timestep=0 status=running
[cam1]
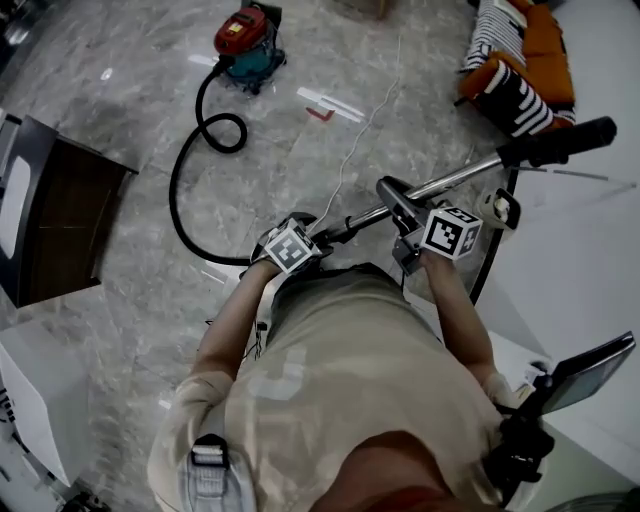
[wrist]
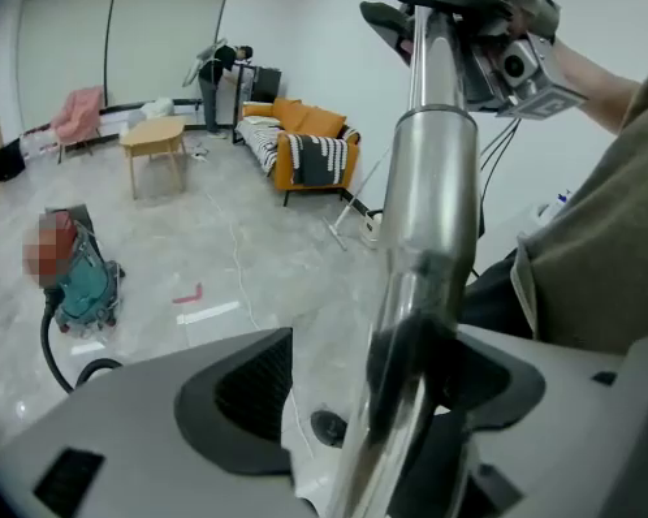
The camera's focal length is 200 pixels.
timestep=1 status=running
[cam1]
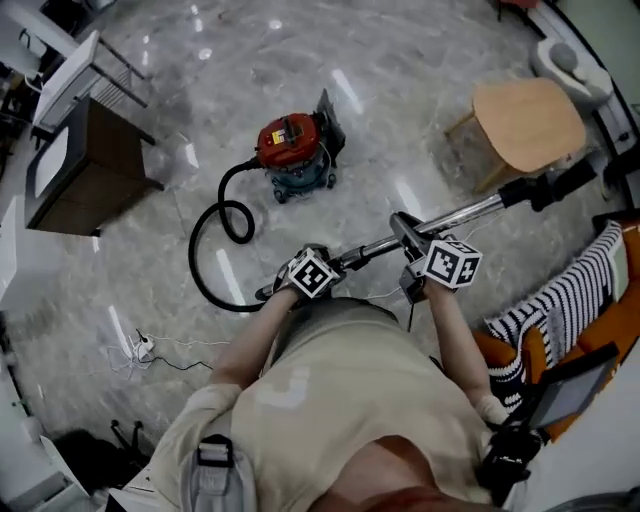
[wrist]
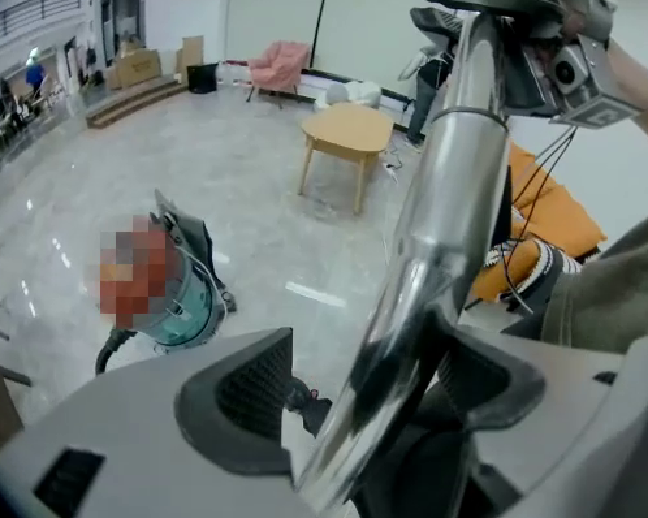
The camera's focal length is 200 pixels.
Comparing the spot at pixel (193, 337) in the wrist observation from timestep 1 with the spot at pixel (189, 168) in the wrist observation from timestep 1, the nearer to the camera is the spot at pixel (193, 337) in the wrist observation from timestep 1.
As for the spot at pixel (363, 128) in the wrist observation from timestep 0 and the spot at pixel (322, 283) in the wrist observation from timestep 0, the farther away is the spot at pixel (363, 128) in the wrist observation from timestep 0.
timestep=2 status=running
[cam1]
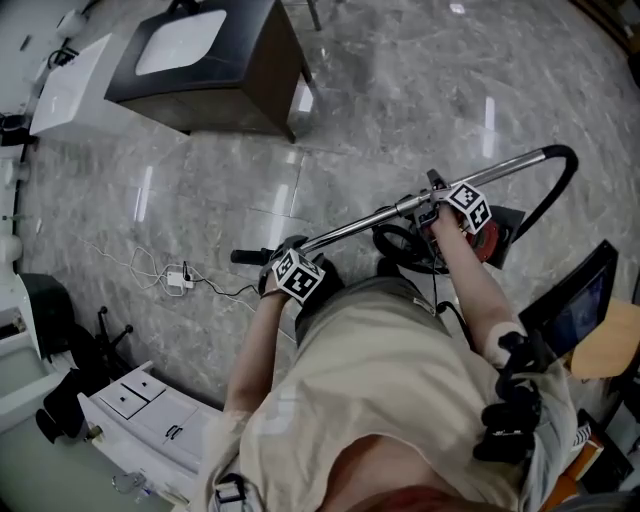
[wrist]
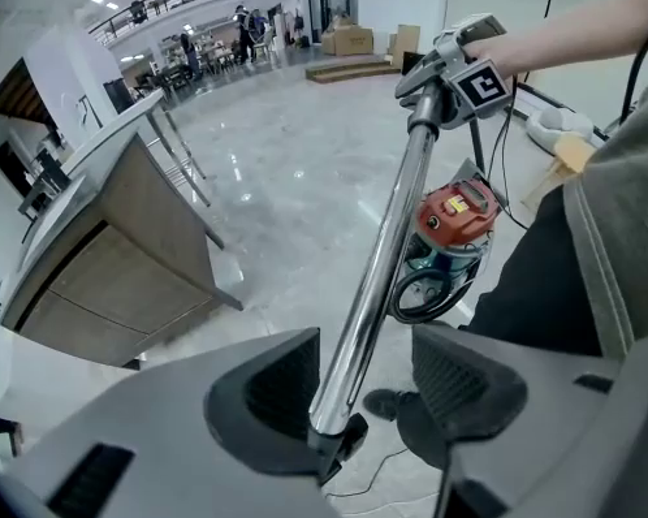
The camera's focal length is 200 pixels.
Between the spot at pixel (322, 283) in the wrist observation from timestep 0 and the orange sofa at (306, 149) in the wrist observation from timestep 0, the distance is 88.4 centimeters.
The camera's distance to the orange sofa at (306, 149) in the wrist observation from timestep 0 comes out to 121.3 centimeters.
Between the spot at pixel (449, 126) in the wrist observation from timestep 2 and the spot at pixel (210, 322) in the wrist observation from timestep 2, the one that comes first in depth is the spot at pixel (449, 126) in the wrist observation from timestep 2.
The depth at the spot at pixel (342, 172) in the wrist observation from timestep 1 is 147.5 centimeters.
